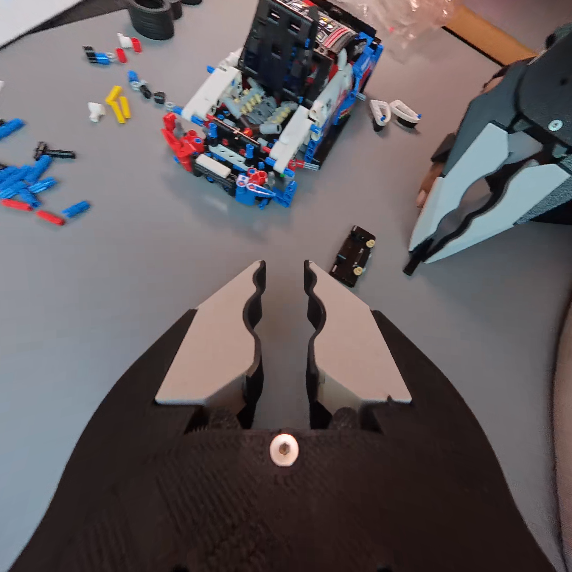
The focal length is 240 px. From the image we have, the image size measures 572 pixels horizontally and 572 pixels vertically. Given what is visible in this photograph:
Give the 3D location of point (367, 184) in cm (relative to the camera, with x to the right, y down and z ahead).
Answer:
(8.5, -10.6, 25.0)

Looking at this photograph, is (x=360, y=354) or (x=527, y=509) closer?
(x=360, y=354)

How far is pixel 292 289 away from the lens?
0.185 metres

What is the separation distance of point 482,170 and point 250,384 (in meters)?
0.221

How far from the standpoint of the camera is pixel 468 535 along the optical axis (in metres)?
0.040

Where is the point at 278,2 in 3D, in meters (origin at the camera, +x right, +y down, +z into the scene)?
(-0.005, -0.194, 0.164)

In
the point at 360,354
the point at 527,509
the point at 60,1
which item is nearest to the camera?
the point at 360,354

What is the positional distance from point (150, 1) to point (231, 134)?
0.220m

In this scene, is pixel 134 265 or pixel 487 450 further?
pixel 134 265

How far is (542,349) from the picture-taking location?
217 millimetres

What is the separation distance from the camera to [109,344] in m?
0.143

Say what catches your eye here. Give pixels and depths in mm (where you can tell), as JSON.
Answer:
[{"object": "half-built lego truck", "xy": [272, 102], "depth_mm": 211}, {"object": "small black lego sub-assembly", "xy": [352, 255], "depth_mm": 207}, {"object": "clear plastic bag", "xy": [411, 18]}]

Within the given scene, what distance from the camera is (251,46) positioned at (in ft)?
0.602

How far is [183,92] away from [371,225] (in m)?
0.227

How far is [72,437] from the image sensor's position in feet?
0.406

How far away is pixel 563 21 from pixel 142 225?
3.483 feet

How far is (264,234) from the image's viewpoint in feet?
0.649

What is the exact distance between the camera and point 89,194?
17.6 cm
